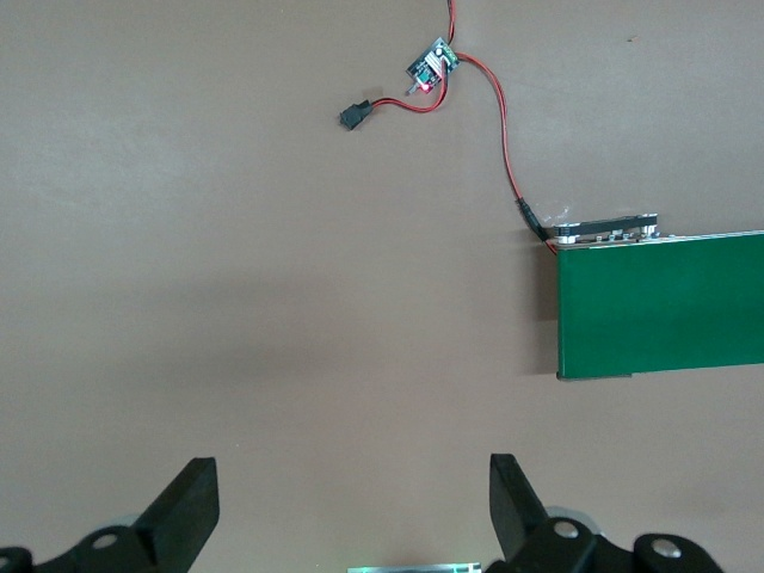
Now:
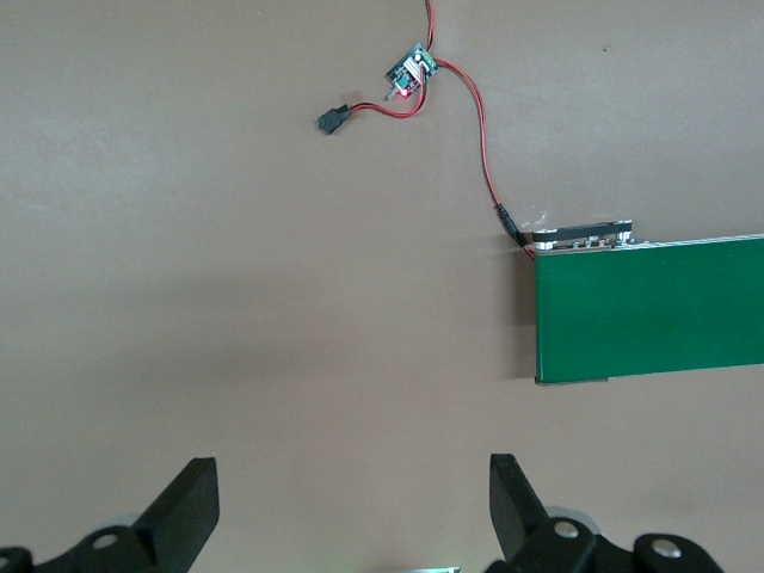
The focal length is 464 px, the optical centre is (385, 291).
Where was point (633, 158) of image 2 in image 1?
[658, 150]
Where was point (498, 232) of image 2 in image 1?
[519, 226]
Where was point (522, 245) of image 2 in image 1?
[544, 239]
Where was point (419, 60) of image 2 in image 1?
[440, 54]
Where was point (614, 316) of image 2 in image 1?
[638, 311]
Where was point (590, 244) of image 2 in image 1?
[613, 238]
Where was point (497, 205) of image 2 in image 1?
[518, 200]
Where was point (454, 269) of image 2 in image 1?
[475, 263]
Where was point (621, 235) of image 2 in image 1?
[646, 229]
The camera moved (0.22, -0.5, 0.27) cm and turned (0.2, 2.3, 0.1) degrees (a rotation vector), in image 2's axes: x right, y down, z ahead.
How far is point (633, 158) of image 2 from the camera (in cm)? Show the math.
Same point in image 1: (658, 150)
Lens distortion: small
With the camera's turn undone = (658, 150) rotated by (-0.2, -2.3, -0.1) degrees = (633, 154)
Disparity in y = 154 - 158 = -4 px, too small to triangulate
Depth: about 54.7 cm
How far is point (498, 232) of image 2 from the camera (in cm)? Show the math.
Same point in image 1: (519, 226)
Lens distortion: small
With the camera's turn undone = (519, 226) rotated by (-0.2, -2.3, -0.1) degrees = (499, 228)
Disparity in y = 228 - 232 = -4 px, too small to triangulate
Depth: about 56.4 cm
